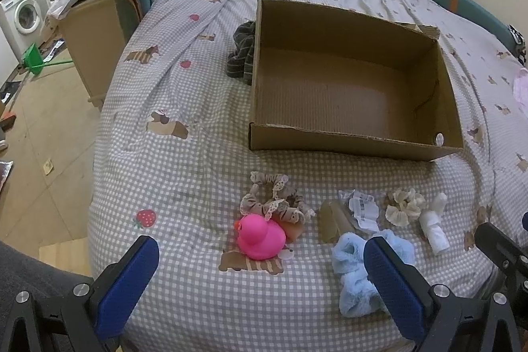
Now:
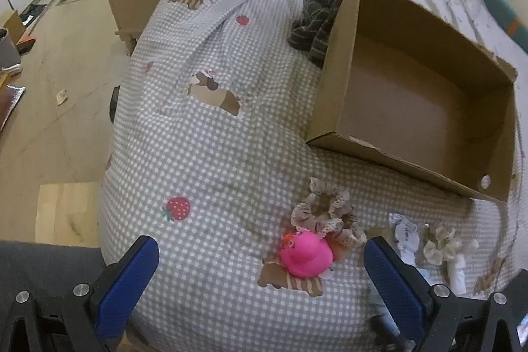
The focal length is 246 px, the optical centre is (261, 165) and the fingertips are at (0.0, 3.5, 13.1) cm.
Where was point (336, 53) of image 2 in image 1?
[254, 68]
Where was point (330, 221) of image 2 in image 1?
[273, 202]
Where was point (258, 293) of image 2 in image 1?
[219, 277]
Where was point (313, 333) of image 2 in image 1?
[282, 310]
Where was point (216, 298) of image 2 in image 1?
[184, 287]
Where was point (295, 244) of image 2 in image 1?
[242, 225]
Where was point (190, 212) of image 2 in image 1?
[156, 220]
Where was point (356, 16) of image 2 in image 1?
[257, 32]
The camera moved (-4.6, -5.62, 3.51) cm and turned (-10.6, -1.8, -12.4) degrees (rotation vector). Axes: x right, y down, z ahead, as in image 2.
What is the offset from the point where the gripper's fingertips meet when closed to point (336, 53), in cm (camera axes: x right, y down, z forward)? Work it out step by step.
Match in image 1: (254, 68)
Lens distortion: too large to triangulate
Depth by eye ≈ 22.9 cm
Right of the camera ≈ 7.9 cm
Down from the camera ≈ -11.7 cm
From the fingertips = (right, down, depth) - fingertips = (7.9, -11.7, 22.9) - (0.0, 3.5, 13.1) = (7.9, -15.2, 9.8) cm
Between the fingers? no
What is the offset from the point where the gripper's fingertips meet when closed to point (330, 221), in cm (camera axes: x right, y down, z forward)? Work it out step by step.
Match in image 1: (273, 202)
Lens distortion: small
Corrected for the turn = (273, 202) rotated by (10.6, 1.8, 12.4) degrees = (277, 159)
Disparity in y = 159 - 221 = -62 px
Pixels from centre = 159 - 165 = -6 px
Depth = (focal length · move down - pixels from centre · move ahead) / disparity = (246 · (-5.62) - (-6) · 3.51) / (-62) = (-1382.52 - (-21.06)) / (-62) = -1361.46 / (-62) = 22.0 cm
Right of the camera ≈ 6.5 cm
Down from the camera ≈ 5.2 cm
From the fingertips = (right, down, depth) - fingertips = (6.5, 5.2, 22.0) - (0.0, 3.5, 13.1) = (6.5, 1.7, 8.9) cm
Between the fingers? no
